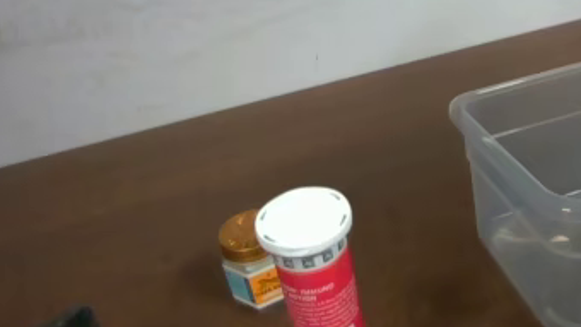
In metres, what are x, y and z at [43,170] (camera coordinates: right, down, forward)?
(-0.246, 0.006, 0.605)

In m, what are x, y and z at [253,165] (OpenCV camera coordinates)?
(-0.031, 0.001, 0.520)

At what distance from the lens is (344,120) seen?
1.820 ft

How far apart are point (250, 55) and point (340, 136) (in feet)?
0.512

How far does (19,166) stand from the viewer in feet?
2.056

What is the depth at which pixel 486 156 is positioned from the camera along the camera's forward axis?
27.7cm

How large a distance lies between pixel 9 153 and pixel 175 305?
340mm

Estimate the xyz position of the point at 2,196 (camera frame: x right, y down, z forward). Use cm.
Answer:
(-27.0, 3.0, 57.6)

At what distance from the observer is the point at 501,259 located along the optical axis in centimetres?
33.0

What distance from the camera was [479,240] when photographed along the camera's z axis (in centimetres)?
36.4

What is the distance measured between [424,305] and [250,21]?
0.381 m

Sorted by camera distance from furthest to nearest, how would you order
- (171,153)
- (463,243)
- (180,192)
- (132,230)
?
1. (171,153)
2. (180,192)
3. (132,230)
4. (463,243)

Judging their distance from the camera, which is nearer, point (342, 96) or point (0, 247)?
point (0, 247)

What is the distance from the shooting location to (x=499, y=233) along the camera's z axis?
1.040ft

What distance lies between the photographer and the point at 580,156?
34.5 cm

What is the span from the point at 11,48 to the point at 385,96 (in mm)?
372

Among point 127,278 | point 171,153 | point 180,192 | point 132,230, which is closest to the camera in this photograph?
point 127,278

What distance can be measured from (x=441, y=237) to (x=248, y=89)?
329 millimetres

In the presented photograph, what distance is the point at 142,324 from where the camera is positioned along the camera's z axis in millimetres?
377

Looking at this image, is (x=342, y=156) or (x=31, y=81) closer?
(x=342, y=156)

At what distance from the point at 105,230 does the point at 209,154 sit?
0.392ft

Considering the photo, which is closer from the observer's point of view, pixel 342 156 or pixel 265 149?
pixel 342 156

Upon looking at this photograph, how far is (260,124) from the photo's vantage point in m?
0.592
